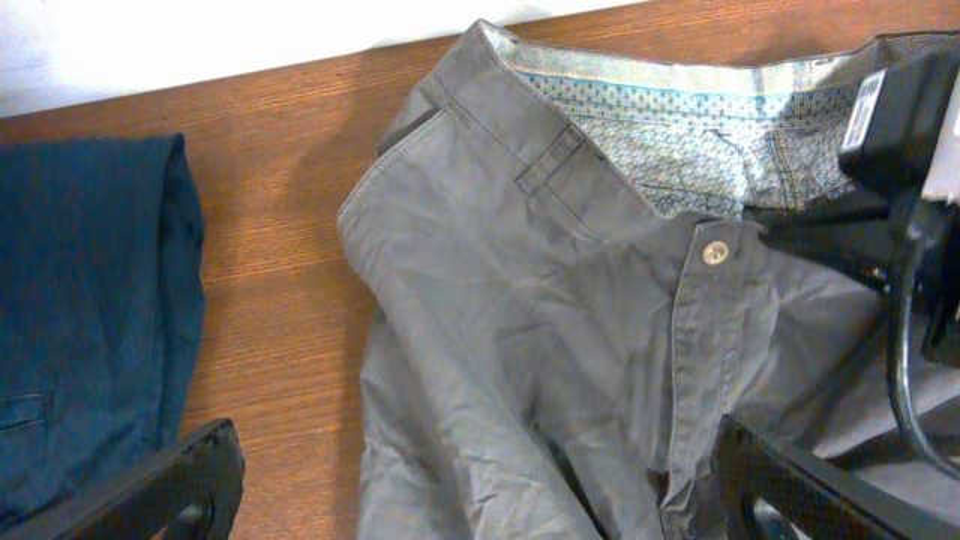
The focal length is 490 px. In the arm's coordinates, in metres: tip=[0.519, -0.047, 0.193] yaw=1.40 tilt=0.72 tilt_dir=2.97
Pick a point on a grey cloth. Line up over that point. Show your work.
Grey cloth: pixel (597, 320)
Going straight down, the gripper lands at: (477, 419)
Gap right in the image ≈ 0.074 m
Gap up in the image ≈ 0.059 m
Image right, in the arm's axes = (cos(yaw), sin(yaw)) = (cos(1.40), sin(1.40)) = (0.170, 0.985)
Image up, in the arm's axes = (-sin(yaw), cos(yaw)) = (-0.985, 0.170)
Move = gap right × image right + gap up × image up = 0.074 × (0.170, 0.985) + 0.059 × (-0.985, 0.170) = (-0.046, 0.083) m
New position = tip + move = (0.519, -0.047) + (-0.046, 0.083) = (0.473, 0.036) m
Length of the move = √((-0.046)² + 0.083²) = 0.095 m
Already lined up (within 0.02 m)? 0.095 ≥ 0.02, so no
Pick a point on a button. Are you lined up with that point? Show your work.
Button: pixel (714, 252)
Going straight down, the gripper lands at: (477, 419)
Gap right in the image ≈ 0.140 m
Gap up in the image ≈ 0.096 m
Image right, in the arm's axes = (cos(yaw), sin(yaw)) = (cos(1.40), sin(1.40)) = (0.170, 0.985)
Image up, in the arm's axes = (-sin(yaw), cos(yaw)) = (-0.985, 0.170)
Move = gap right × image right + gap up × image up = 0.140 × (0.170, 0.985) + 0.096 × (-0.985, 0.170) = (-0.071, 0.154) m
New position = tip + move = (0.519, -0.047) + (-0.071, 0.154) = (0.448, 0.107) m
Length of the move = √((-0.071)² + 0.154²) = 0.170 m
Lined up (within 0.02 m)? 0.170 ≥ 0.02, so no
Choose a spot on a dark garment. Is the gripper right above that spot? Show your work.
Dark garment: pixel (101, 219)
Going straight down, the gripper lands at: (477, 419)
Gap right in the image ≈ -0.205 m
Gap up in the image ≈ 0.101 m
Image right, in the arm's axes = (cos(yaw), sin(yaw)) = (cos(1.40), sin(1.40)) = (0.170, 0.985)
Image up, in the arm's axes = (-sin(yaw), cos(yaw)) = (-0.985, 0.170)
Move = gap right × image right + gap up × image up = -0.205 × (0.170, 0.985) + 0.101 × (-0.985, 0.170) = (-0.134, -0.185) m
New position = tip + move = (0.519, -0.047) + (-0.134, -0.185) = (0.385, -0.232) m
Length of the move = √((-0.134)² + (-0.185)²) = 0.228 m
Lined up (within 0.02 m)? 0.228 ≥ 0.02, so no
